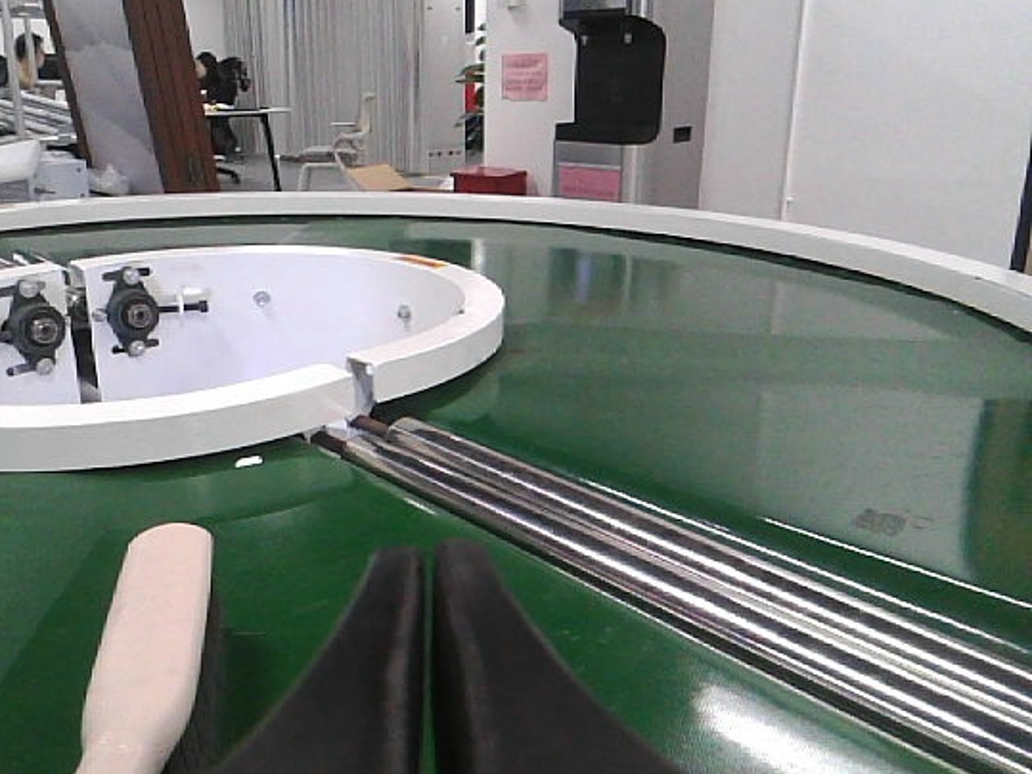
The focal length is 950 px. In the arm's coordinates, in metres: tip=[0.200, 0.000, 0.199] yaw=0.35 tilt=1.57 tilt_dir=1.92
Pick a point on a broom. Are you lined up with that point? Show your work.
Broom: pixel (142, 677)
Spot straight below the gripper: below the picture
Error right in the picture ≈ -0.092 m
Error up in the picture ≈ 0.166 m
Picture right, in the arm's axes = (cos(yaw), sin(yaw)) = (cos(0.35), sin(0.35)) = (0.939, 0.343)
Picture up, in the arm's axes = (-sin(yaw), cos(yaw)) = (-0.343, 0.939)
Move = error right · picture right + error up · picture up = -0.092 · (0.939, 0.343) + 0.166 · (-0.343, 0.939) = (-0.143, 0.124) m
Goal = tip + move = (0.200, 0.000) + (-0.143, 0.124) = (0.057, 0.124) m
Distance to move = √((-0.143)² + 0.124²) = 0.189 m
Lined up (within 0.02 m)? 0.189 ≥ 0.02, so no
